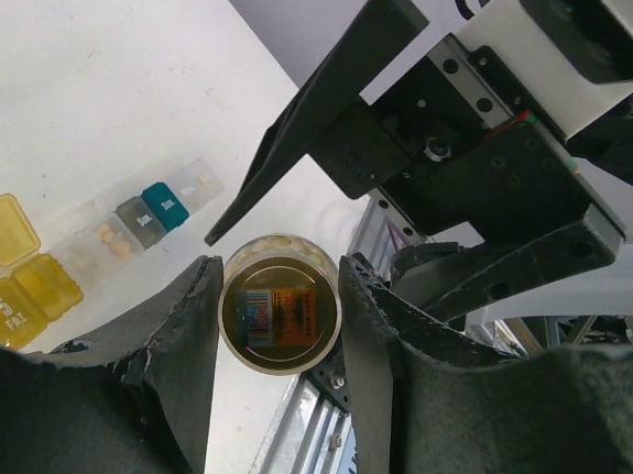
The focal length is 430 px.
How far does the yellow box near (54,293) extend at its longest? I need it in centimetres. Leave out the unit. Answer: 3.9
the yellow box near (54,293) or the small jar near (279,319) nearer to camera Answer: small jar
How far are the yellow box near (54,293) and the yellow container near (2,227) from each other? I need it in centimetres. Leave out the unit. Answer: 5.1
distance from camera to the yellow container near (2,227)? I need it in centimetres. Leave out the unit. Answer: 26.0
